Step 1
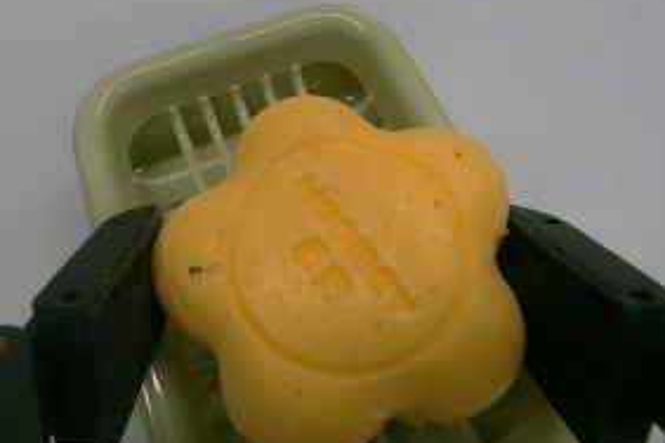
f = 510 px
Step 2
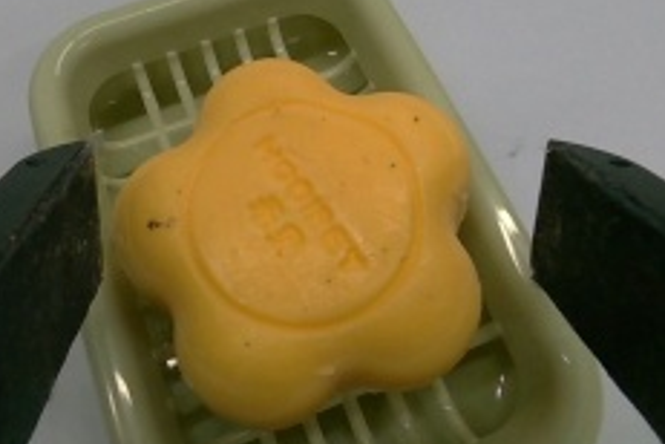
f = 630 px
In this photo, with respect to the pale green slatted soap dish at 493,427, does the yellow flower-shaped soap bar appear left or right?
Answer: left
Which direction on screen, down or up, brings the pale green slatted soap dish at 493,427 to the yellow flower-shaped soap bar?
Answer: up
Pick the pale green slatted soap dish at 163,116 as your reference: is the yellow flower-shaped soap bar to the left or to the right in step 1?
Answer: right
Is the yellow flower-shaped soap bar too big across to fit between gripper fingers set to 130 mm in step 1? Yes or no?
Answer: no
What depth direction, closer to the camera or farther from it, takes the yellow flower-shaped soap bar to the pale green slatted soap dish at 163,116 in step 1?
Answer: farther
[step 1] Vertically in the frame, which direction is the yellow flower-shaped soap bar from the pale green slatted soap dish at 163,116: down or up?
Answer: down
